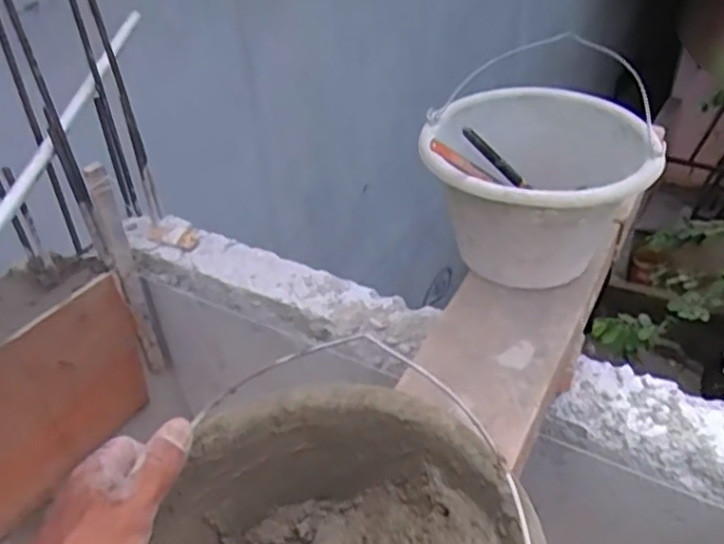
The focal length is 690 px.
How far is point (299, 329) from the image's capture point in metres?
0.965

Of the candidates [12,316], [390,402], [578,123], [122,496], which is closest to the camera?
[122,496]

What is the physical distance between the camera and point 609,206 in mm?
710

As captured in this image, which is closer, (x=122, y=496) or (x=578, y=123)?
(x=122, y=496)

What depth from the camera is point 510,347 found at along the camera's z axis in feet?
2.388

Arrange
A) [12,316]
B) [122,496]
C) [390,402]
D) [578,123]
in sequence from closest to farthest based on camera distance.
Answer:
[122,496], [390,402], [578,123], [12,316]

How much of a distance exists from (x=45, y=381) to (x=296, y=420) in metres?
0.636

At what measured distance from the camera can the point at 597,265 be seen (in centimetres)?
82.0

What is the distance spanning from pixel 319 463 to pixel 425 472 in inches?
3.17

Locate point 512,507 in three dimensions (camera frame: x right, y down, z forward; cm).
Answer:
(9.2, 14.4, 42.5)

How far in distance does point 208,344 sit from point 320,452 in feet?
2.260

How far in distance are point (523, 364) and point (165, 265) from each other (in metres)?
0.586

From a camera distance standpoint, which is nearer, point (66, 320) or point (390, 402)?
point (390, 402)

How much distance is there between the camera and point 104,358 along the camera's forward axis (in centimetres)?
105.9

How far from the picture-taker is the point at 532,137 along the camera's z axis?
32.26 inches

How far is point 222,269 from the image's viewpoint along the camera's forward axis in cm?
100.7

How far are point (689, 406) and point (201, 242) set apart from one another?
707 mm

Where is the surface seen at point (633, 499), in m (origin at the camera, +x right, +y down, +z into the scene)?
(0.323, 0.271, 0.823)

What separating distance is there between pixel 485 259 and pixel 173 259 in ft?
1.698

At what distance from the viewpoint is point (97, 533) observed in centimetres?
38.6

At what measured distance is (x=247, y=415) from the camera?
47.8 centimetres

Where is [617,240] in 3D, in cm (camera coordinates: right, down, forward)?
(33.2, -4.1, 90.1)

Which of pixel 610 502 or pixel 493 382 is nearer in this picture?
pixel 493 382
